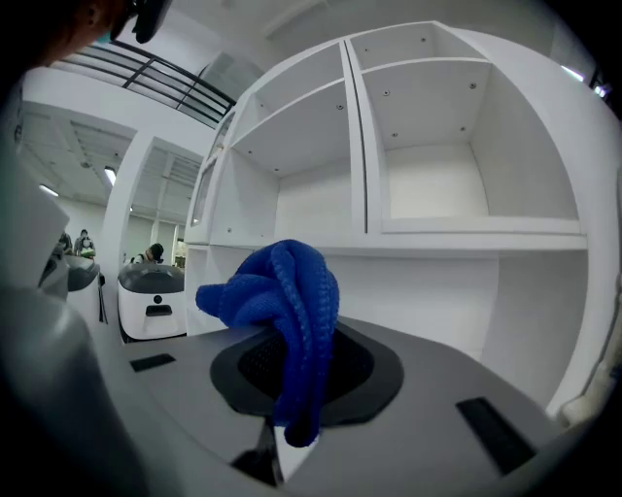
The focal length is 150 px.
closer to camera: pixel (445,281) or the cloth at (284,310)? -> cloth at (284,310)
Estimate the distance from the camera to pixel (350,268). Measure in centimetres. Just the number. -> 38.4
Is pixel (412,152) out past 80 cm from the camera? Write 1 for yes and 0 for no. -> 0
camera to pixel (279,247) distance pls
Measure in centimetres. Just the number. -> 9.7
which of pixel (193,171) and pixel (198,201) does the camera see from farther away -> pixel (193,171)
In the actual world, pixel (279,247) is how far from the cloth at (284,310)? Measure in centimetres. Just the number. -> 4.1
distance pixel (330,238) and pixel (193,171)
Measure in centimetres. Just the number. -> 263.6
